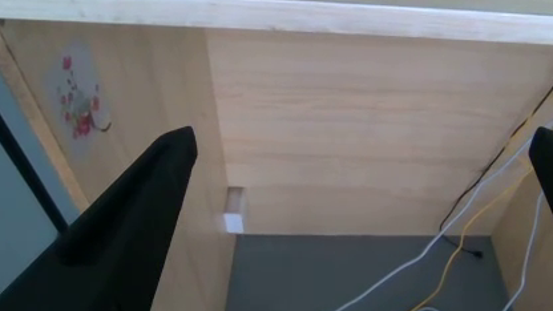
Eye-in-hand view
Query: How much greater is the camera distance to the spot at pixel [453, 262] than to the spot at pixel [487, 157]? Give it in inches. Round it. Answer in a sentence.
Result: Along the optical axis, the spot at pixel [453, 262] is offset behind the spot at pixel [487, 157] by 7 inches.
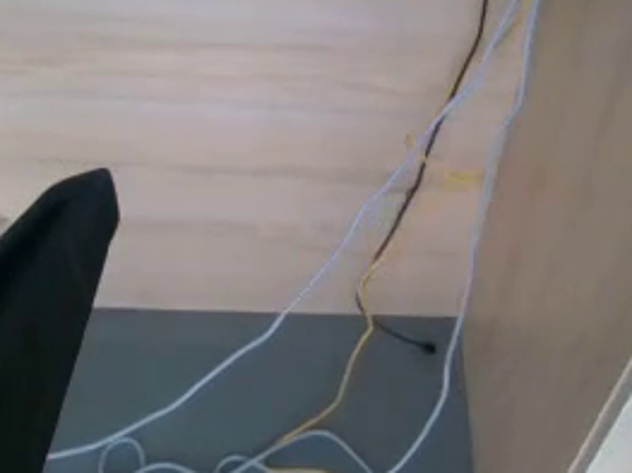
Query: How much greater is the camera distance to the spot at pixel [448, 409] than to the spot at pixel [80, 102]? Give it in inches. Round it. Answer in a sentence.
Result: Along the optical axis, the spot at pixel [448, 409] is offset behind the spot at pixel [80, 102] by 7 inches.
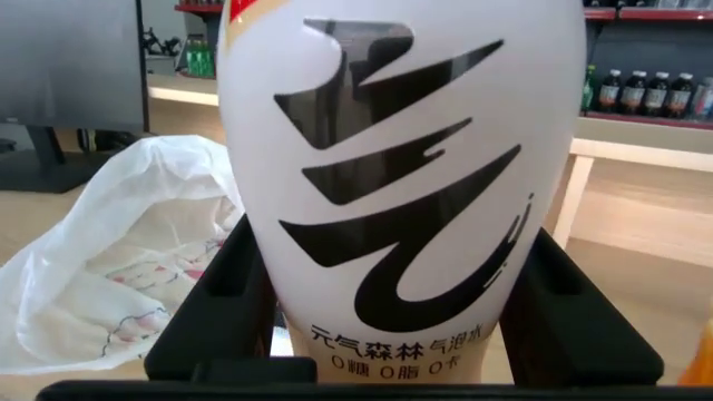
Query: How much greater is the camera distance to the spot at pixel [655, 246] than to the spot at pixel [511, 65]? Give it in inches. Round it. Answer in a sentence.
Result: Along the optical axis, the spot at pixel [655, 246] is offset behind the spot at pixel [511, 65] by 18 inches.
